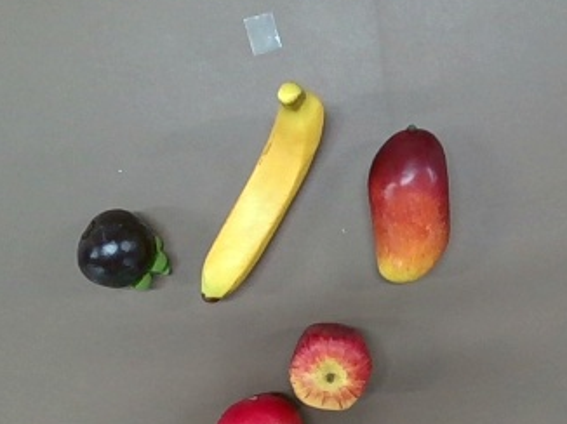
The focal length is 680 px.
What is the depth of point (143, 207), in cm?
56.9
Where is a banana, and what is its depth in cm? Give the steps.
Position in the image: (279, 172)
Edges: (220, 299), (309, 93)
Span in the image = √((309 − 220)² + (299 − 93)²) = 224 px
True span ≈ 17.7 cm
Depth = focal length × true span / span in the image = 680 × 17.7 / 224 = 53.7 cm
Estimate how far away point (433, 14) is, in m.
0.54
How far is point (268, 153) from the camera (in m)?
0.53
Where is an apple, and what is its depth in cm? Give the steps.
Position in the image: (329, 365)
Edges: (317, 406), (344, 326)
Span in the image = √((344 − 317)² + (406 − 326)²) = 84 px
True span ≈ 6.7 cm
Depth = focal length × true span / span in the image = 680 × 6.7 / 84 = 54.2 cm
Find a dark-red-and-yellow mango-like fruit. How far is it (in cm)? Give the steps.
Position in the image: (407, 181)
Edges: (405, 129), (414, 280)
Span in the image = √((414 − 405)² + (280 − 129)²) = 151 px
True span ≈ 11.8 cm
Depth = focal length × true span / span in the image = 680 × 11.8 / 151 = 53.1 cm
